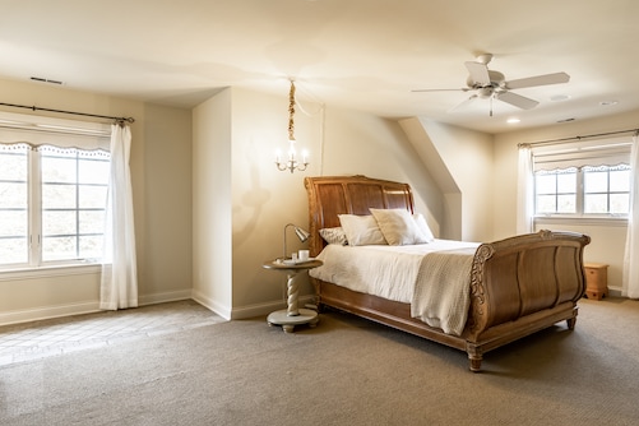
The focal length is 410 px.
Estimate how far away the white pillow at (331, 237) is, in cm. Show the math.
Endpoints: (319, 235), (345, 236)
Real size ≈ 30.2 cm
Size in pixels = √((345 - 319)² + (236 - 235)²) = 26 px
Distance from the camera = focal length × real size / size in pixels = 410 × 30.2 / 26 = 476.2 cm
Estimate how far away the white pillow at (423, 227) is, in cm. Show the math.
Endpoints: (416, 213), (431, 242)
Real size ≈ 41.5 cm
Size in pixels = √((431 - 416)² + (242 - 213)²) = 33 px
Distance from the camera = focal length × real size / size in pixels = 410 × 41.5 / 33 = 515.6 cm
